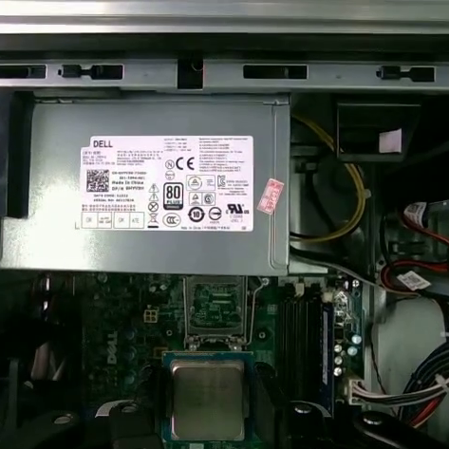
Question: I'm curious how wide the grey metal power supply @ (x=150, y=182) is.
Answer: 7.9 centimetres

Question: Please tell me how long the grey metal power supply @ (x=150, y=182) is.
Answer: 11.6 centimetres

